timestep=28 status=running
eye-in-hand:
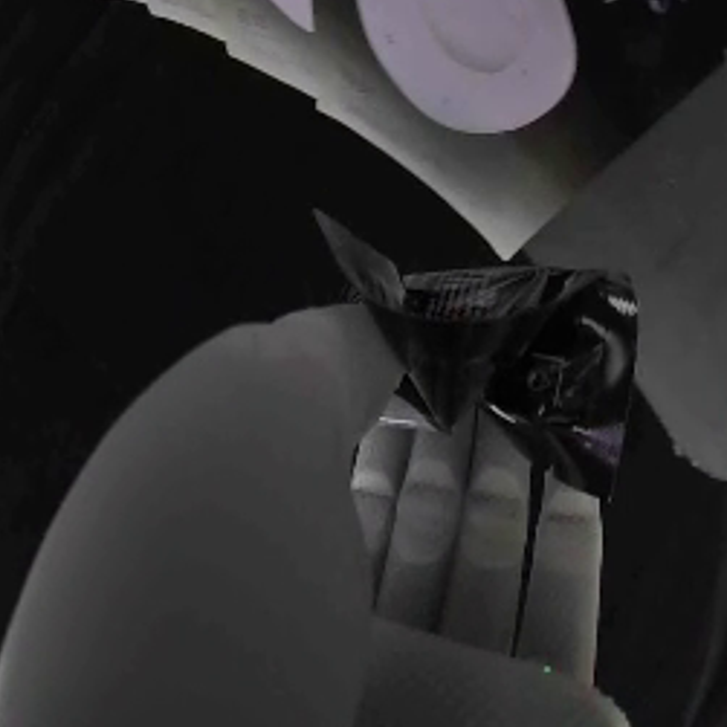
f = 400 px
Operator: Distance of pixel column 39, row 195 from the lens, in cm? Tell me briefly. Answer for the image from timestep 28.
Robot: 53.9 centimetres from the camera.
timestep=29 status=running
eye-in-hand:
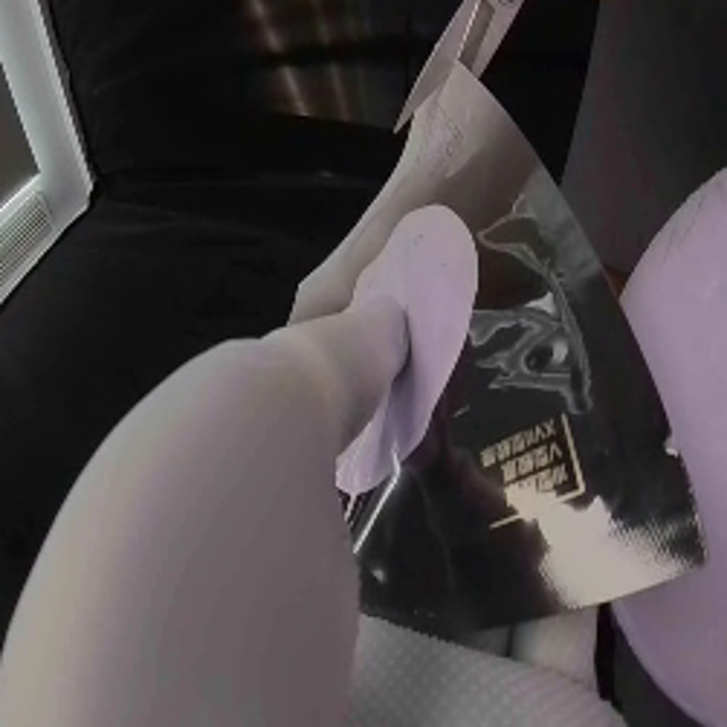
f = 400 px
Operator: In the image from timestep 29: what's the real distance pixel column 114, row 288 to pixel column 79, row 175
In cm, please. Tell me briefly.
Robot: Estimated: 64.0 centimetres.
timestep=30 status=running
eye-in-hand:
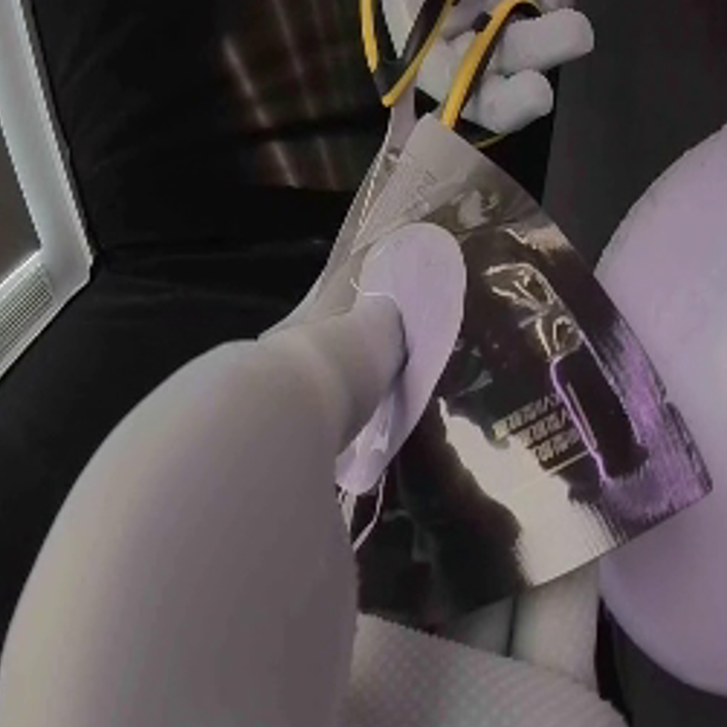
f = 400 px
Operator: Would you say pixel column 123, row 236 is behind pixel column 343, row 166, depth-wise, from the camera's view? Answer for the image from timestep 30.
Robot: Yes
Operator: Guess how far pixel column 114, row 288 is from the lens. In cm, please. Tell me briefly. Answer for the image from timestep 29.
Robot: Its depth is about 103.6 centimetres.
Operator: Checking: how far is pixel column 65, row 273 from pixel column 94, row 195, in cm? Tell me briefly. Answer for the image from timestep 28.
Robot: About 12.0 centimetres, straight-line.
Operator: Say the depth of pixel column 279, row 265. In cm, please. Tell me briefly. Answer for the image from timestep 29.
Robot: 105.4 centimetres.
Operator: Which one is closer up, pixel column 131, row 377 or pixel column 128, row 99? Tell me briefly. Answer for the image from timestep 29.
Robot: Pixel column 131, row 377 is in front.
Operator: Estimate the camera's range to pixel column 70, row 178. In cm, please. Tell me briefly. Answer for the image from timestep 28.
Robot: 54.4 centimetres or so.
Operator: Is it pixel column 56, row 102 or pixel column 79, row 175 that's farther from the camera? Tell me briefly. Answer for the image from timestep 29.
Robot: Pixel column 79, row 175 is further.
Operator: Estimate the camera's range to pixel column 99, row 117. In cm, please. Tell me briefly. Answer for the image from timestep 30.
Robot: It's roughly 112.4 centimetres from the lens.
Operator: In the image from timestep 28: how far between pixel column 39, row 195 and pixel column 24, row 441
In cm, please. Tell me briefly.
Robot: Roughly 37.2 centimetres.
